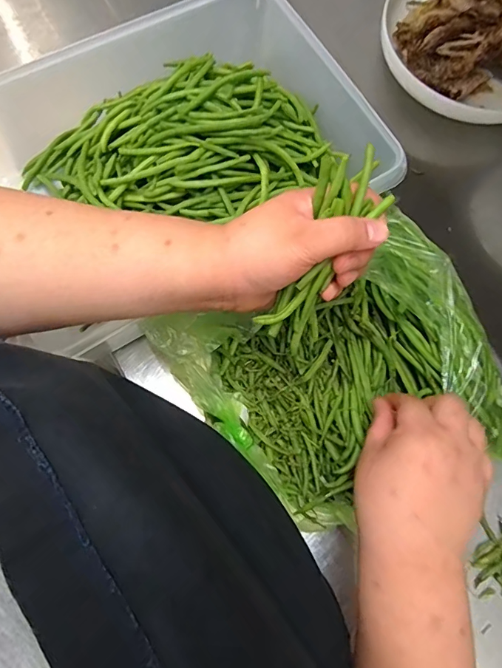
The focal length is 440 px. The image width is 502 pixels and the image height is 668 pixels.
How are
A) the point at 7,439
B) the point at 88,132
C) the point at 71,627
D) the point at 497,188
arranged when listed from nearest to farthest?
the point at 71,627
the point at 7,439
the point at 88,132
the point at 497,188

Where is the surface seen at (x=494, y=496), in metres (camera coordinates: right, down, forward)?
(0.224, 0.148, 0.416)

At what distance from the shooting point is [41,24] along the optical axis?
550 mm

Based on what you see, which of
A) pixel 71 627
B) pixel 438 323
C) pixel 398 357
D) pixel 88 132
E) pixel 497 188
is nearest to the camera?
pixel 71 627

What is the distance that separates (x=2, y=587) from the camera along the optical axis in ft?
0.51

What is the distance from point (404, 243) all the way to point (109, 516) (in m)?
0.32

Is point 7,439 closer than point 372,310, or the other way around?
point 7,439

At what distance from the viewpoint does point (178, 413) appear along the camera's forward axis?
1.030ft

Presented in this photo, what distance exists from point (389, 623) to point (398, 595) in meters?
0.02

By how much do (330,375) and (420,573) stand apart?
0.17 metres

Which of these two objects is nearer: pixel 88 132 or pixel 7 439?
pixel 7 439

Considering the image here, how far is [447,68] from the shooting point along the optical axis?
1.574ft

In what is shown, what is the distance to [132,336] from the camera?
42.9 centimetres

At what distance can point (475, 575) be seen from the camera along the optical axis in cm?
40.1

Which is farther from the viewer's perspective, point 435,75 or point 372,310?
point 435,75

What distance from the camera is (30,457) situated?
0.18m

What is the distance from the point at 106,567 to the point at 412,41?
60.1 centimetres

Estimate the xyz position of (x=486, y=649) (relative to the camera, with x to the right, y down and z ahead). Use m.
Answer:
(0.199, 0.266, 0.390)

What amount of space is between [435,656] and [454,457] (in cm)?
10.9

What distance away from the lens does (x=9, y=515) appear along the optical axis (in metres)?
0.17

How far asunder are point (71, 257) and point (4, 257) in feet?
0.13

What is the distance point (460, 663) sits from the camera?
25.9 cm

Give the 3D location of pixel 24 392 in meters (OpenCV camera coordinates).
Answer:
(-0.099, 0.025, 0.196)
